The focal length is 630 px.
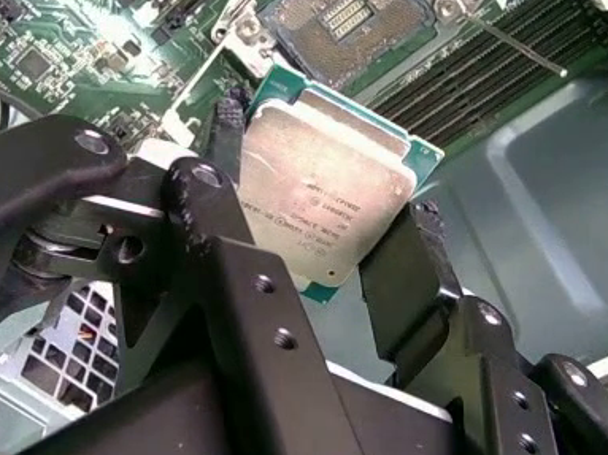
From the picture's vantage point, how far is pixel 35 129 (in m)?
0.098

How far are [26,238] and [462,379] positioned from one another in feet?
0.244

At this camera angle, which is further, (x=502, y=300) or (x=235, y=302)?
(x=502, y=300)

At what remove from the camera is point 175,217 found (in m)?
0.103

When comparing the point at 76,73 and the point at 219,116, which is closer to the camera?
the point at 219,116

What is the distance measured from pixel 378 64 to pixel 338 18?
0.093ft

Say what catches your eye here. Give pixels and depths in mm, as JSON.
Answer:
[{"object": "cpu", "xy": [323, 202], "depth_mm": 149}, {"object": "thin locking lever", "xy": [513, 42], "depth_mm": 280}]

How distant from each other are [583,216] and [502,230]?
1.23 inches

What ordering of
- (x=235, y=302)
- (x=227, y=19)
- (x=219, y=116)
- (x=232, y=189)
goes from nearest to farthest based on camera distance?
(x=235, y=302) < (x=232, y=189) < (x=219, y=116) < (x=227, y=19)

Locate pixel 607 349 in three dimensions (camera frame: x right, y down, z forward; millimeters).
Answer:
(91, 37, 193)

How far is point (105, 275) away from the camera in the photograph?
0.106m

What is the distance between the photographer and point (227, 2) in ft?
0.868

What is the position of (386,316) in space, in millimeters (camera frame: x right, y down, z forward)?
(18, 20, 143)

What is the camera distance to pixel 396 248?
0.149 metres

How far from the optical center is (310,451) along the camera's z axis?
0.215 ft

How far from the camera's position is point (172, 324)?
0.094 meters

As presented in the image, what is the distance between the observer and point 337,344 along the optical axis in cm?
28.1
